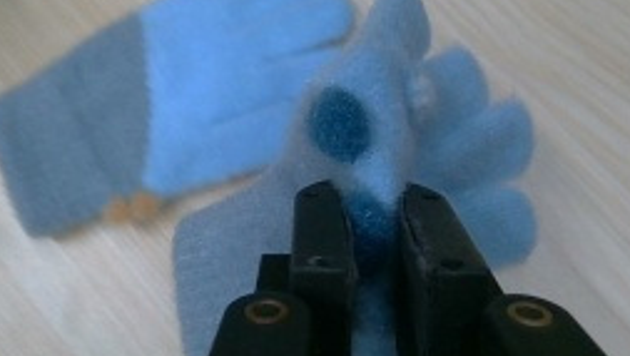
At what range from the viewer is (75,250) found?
192mm

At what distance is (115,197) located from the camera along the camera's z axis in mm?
180

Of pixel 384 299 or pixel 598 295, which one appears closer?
pixel 384 299

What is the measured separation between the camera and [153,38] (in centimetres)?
19.4

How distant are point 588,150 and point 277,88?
11.1cm

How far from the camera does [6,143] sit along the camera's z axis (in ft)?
0.603

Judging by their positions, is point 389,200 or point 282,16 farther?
point 282,16

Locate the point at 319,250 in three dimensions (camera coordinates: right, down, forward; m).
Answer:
(0.001, 0.010, 0.073)

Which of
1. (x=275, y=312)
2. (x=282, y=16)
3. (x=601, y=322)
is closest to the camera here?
(x=275, y=312)

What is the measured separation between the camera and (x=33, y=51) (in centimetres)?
21.0

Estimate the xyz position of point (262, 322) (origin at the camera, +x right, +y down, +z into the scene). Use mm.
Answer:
(-6, 17, 63)

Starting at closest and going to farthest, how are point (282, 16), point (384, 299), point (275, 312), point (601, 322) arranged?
point (275, 312), point (384, 299), point (601, 322), point (282, 16)

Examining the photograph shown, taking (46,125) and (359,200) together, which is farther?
(46,125)

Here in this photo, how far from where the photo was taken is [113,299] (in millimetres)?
187

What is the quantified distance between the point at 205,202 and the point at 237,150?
0.023 metres

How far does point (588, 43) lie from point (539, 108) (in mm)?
31

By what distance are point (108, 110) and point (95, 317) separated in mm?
72

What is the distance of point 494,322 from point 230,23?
161 millimetres

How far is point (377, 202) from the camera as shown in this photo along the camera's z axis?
9.1 cm

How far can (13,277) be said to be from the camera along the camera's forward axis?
191mm

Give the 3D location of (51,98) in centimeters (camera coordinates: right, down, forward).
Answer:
(-9.1, -2.7, 18.4)

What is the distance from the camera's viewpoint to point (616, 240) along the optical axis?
0.182 m

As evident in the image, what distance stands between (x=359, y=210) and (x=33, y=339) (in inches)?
5.93
